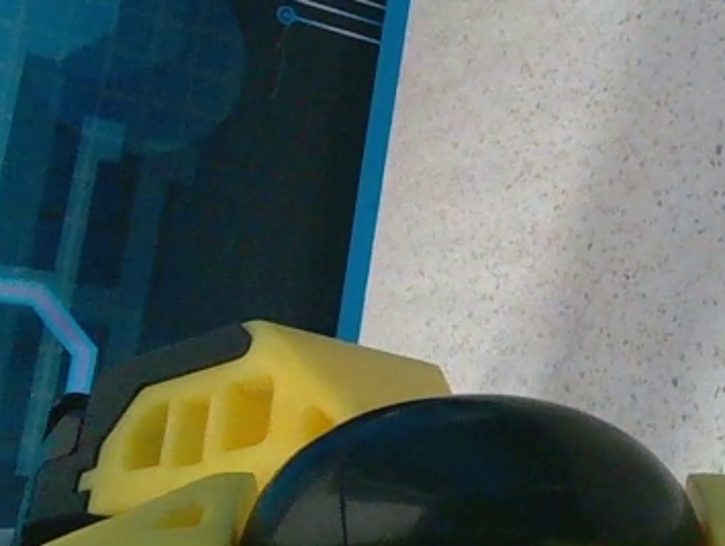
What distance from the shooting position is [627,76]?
407mm

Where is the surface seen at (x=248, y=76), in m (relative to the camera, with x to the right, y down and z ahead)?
(-0.105, -0.183, 0.756)

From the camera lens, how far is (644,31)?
0.400 m

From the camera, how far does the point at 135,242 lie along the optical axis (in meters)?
0.719

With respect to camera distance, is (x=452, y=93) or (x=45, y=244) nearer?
(x=452, y=93)

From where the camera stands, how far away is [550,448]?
0.243ft

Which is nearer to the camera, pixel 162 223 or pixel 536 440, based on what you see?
pixel 536 440

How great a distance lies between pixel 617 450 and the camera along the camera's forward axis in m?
0.076

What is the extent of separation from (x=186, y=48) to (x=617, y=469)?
0.721m

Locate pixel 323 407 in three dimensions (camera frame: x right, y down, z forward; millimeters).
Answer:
(-5, 18, 113)

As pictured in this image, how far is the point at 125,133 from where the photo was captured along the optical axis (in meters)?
0.717

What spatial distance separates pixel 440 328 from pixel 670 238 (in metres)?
0.230

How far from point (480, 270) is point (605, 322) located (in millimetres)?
138

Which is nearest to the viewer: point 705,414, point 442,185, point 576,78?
point 705,414

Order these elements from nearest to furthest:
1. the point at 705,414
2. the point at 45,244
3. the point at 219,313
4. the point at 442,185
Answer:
the point at 705,414 → the point at 442,185 → the point at 45,244 → the point at 219,313

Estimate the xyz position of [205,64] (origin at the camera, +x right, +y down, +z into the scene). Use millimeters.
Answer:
(-142, -190, 742)

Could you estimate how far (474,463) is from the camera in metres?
0.073

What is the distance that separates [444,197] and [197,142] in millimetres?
263

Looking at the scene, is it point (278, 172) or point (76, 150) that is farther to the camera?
point (278, 172)

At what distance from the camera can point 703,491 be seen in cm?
8.2

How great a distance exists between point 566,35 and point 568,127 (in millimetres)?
61

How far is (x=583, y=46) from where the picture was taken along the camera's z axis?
1.473ft

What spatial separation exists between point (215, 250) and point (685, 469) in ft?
1.649
